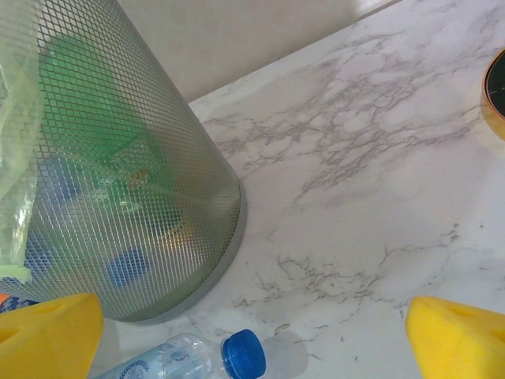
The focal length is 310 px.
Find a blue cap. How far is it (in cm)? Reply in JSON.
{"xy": [243, 354], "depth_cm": 20.8}
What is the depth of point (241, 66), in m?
0.500
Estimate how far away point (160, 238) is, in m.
0.238
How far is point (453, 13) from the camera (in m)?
0.365
